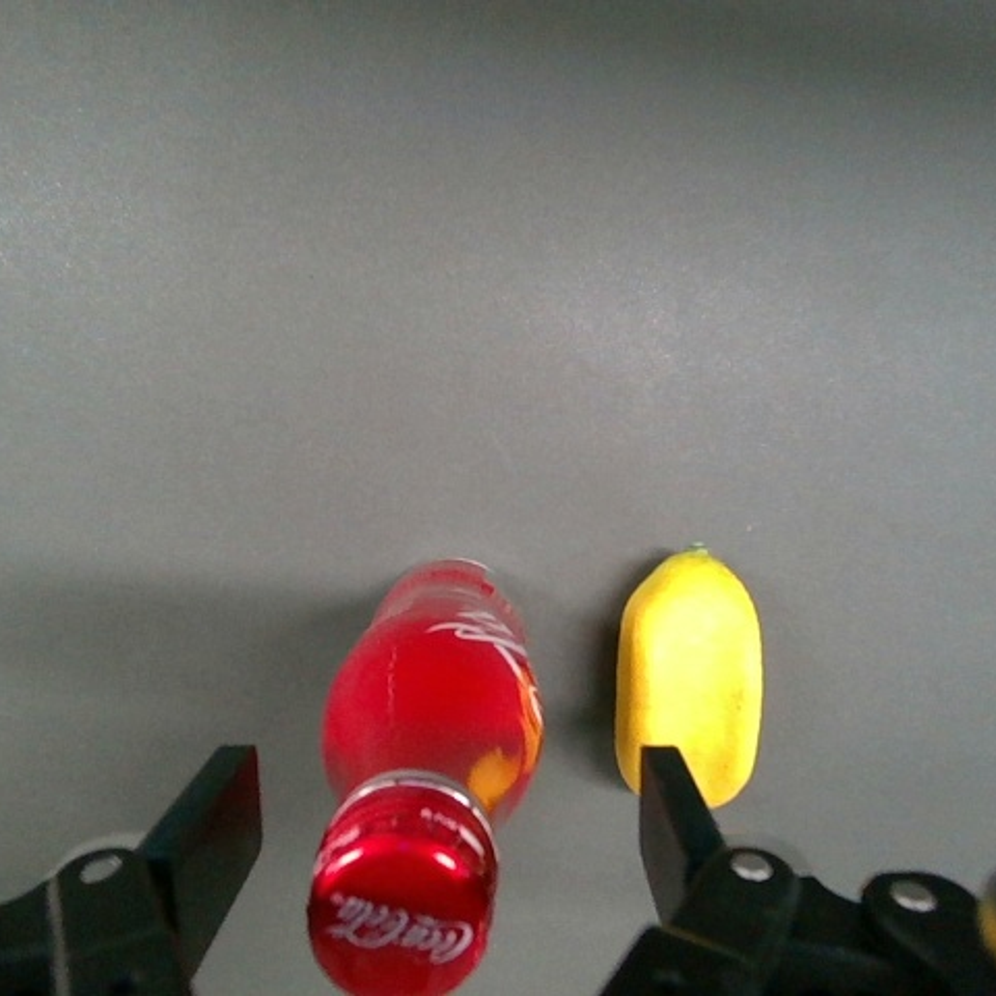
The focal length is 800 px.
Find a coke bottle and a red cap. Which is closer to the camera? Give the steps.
Coke bottle: pixel (430, 725), depth ≈ 14.5 cm
Red cap: pixel (407, 860), depth ≈ 11.0 cm
Compare the depths: 11.0 < 14.5
Closer: red cap
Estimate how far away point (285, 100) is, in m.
0.279
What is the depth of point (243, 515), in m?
0.288
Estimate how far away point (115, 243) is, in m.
0.281
